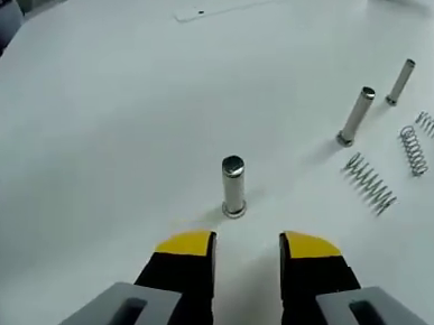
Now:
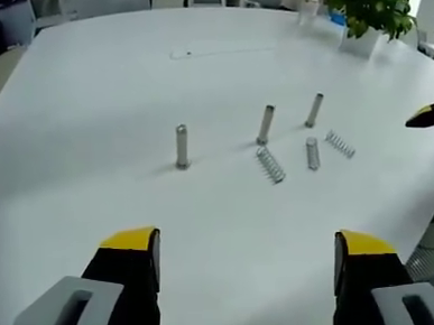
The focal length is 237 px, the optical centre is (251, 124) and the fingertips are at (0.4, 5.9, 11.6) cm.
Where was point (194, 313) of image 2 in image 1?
out of view
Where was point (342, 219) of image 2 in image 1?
out of view
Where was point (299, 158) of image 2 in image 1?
[398, 160]
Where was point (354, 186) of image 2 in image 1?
out of view
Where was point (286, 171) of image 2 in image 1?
[389, 185]
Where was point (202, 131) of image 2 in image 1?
[252, 131]
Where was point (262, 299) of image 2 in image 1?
out of view
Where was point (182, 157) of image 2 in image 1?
[233, 201]
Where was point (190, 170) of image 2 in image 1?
[248, 215]
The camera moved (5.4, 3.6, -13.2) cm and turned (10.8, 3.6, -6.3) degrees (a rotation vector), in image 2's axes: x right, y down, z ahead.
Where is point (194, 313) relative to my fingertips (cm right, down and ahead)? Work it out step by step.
In image 1: out of view, so can't triangulate
Depth ~ 14.7 cm
Right of the camera ~ -4.8 cm
Down from the camera ~ 15.7 cm
Offset = (right, down, depth) - fingertips = (-4.8, 15.7, 14.7) - (0.4, 5.9, 11.6) = (-5.2, 9.8, 3.1) cm
Would the fingertips close on that exact spot? no
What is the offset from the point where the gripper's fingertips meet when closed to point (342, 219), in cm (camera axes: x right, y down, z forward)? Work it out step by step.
In image 1: out of view, so can't triangulate
Depth ~ 24.8 cm
Right of the camera ~ 10.6 cm
Down from the camera ~ 11.1 cm
Offset = (right, down, depth) - fingertips = (10.6, 11.1, 24.8) - (0.4, 5.9, 11.6) = (10.2, 5.2, 13.2) cm
Would the fingertips close on that exact spot? no
